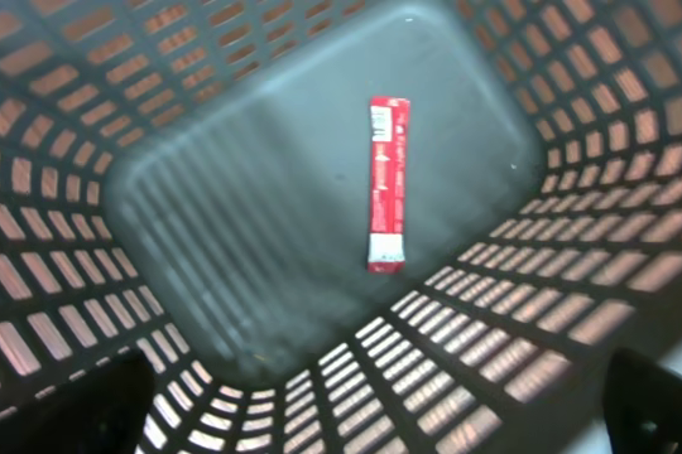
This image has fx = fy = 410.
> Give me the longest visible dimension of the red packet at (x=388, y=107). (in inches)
6.3in
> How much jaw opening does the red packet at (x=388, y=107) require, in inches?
1.2in
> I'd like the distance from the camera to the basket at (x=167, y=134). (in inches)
13.3in
